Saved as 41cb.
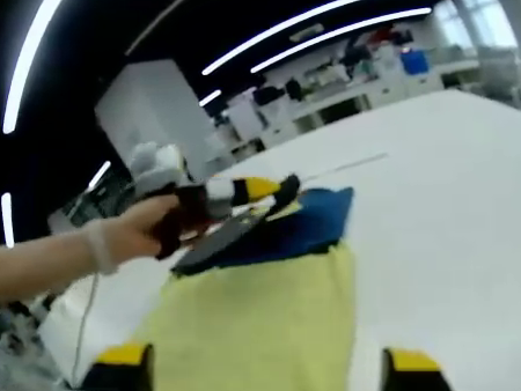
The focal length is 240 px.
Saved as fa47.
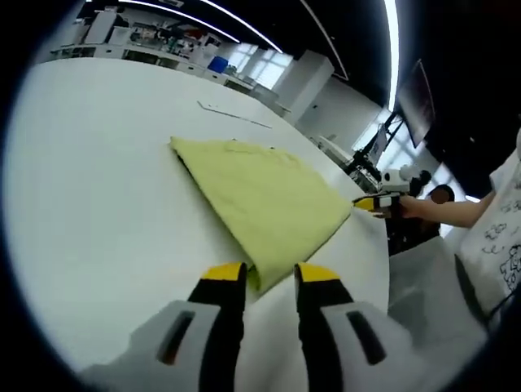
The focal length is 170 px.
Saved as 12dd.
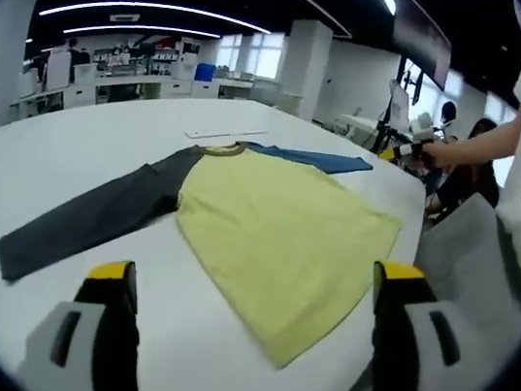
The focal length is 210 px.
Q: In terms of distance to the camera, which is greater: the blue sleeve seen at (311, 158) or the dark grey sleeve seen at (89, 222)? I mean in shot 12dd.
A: The blue sleeve.
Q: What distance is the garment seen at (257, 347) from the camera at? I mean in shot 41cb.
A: 20 cm.
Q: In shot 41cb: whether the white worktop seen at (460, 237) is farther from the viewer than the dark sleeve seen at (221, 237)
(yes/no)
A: No.
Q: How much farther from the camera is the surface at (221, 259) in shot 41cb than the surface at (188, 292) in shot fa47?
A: 31 cm.
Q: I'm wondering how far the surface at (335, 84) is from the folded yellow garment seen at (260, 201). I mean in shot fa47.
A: 597 cm.
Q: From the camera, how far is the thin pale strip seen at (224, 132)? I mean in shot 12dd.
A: 61 cm.
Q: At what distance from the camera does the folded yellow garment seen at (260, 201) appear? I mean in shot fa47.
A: 20 cm.
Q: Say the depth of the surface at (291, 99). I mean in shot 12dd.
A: 370 cm.
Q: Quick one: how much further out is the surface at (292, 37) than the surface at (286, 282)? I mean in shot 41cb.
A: 499 cm.
